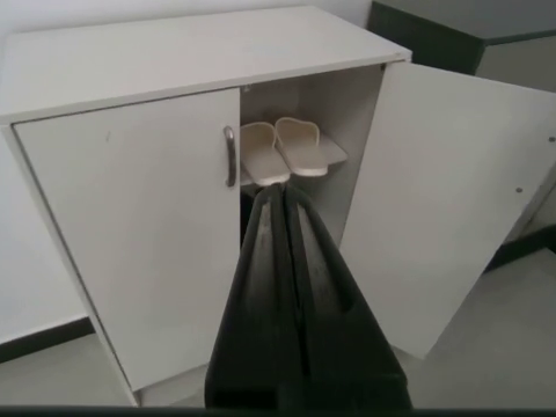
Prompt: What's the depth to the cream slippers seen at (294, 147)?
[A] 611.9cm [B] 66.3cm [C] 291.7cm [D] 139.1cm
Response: [B]

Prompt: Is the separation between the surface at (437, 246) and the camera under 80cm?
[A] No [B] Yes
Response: [B]

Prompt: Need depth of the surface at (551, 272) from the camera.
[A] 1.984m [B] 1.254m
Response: [B]

